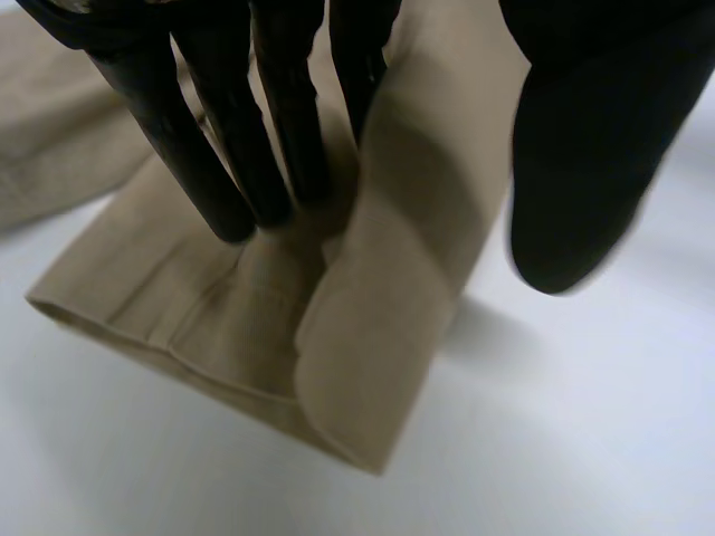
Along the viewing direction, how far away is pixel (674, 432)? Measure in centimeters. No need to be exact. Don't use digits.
nineteen centimetres
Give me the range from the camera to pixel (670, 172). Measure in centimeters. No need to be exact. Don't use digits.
twenty-four centimetres
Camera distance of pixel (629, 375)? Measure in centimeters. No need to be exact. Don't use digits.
twenty centimetres
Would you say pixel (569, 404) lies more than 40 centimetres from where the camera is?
no
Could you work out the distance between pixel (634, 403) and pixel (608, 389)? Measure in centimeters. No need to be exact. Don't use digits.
one centimetre
